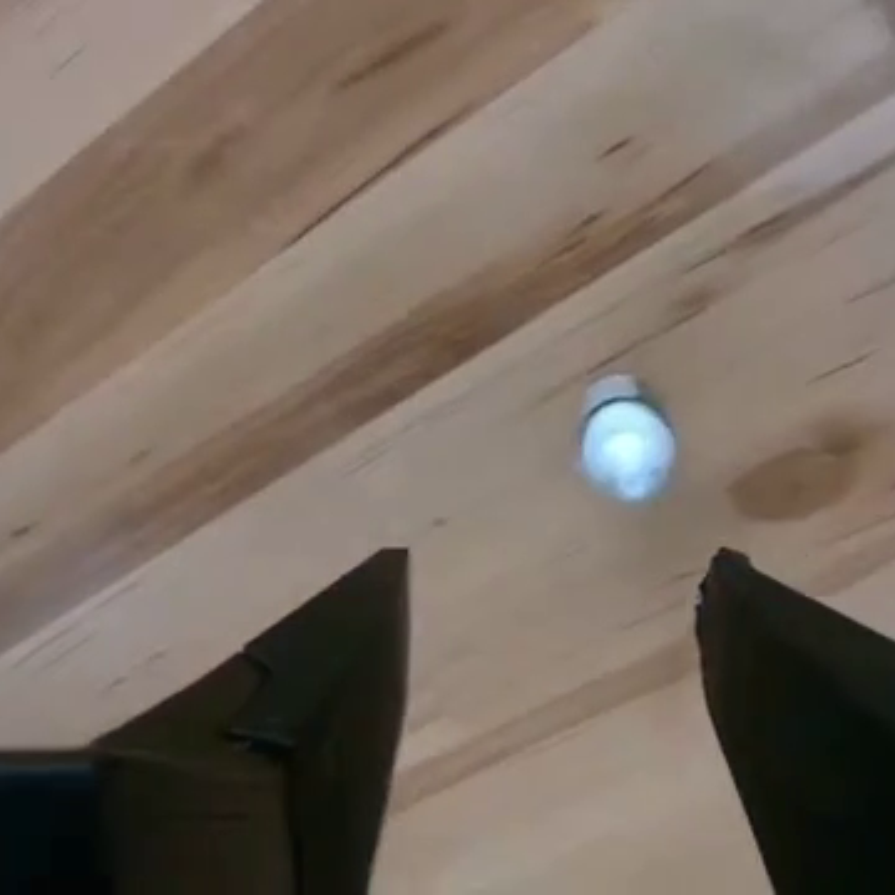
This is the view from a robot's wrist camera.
**the 3d offset from hand to the bottle at pixel column 627, row 436 in hand frame
Round it.**
Right by 2 cm; up by 1 cm; forward by 5 cm.

